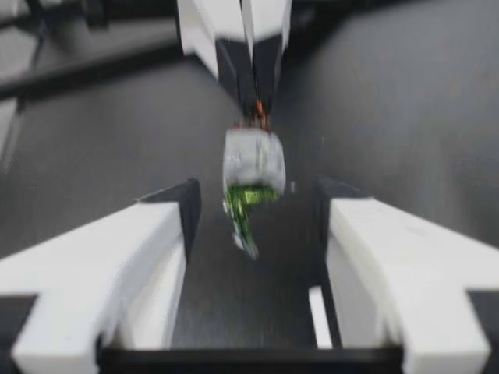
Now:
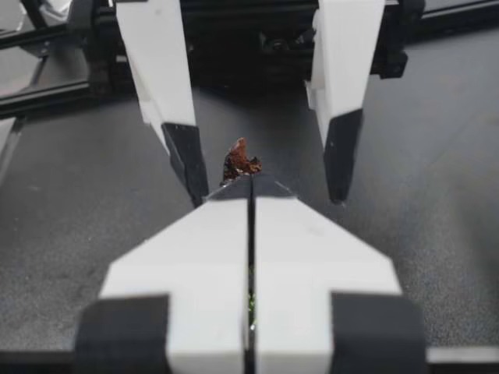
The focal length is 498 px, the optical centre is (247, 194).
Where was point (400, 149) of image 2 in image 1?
[392, 111]
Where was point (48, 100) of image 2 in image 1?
[48, 81]
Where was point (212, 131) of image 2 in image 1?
[209, 103]
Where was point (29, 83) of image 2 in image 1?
[28, 65]
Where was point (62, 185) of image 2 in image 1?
[67, 163]
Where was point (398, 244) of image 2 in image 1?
[392, 201]
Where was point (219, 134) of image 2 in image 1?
[216, 106]
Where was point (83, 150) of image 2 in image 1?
[84, 128]
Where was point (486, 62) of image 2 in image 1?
[475, 22]
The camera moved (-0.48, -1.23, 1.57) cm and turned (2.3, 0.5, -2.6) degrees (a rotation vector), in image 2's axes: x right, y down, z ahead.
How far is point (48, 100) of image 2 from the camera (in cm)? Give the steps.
Match in image 1: (48, 81)
Lens distortion: small
Corrected for the turn = (48, 81) rotated by (-2.3, -0.5, 2.6) degrees = (50, 93)
Parallax in y = 93 - 100 = -7 px, too small to triangulate
Depth by eye ~ 60.7 cm
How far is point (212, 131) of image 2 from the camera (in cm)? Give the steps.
Match in image 1: (209, 103)
Lens distortion: small
Corrected for the turn = (209, 103) rotated by (-2.3, -0.5, 2.6) degrees = (209, 122)
Parallax in y = 122 - 131 = -9 px, too small to triangulate
Depth by eye ~ 52.3 cm
